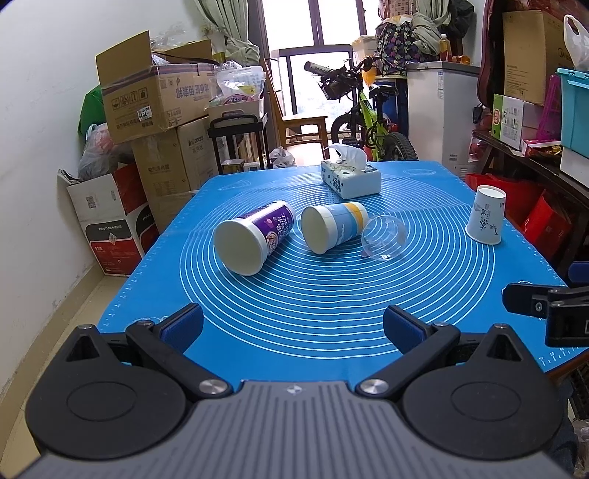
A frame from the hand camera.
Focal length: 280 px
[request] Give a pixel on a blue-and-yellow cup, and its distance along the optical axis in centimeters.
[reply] (333,227), 36.8 cm
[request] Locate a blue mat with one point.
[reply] (331,295)
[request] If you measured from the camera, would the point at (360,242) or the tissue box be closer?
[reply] The point at (360,242).
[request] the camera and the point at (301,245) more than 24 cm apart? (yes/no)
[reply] Yes.
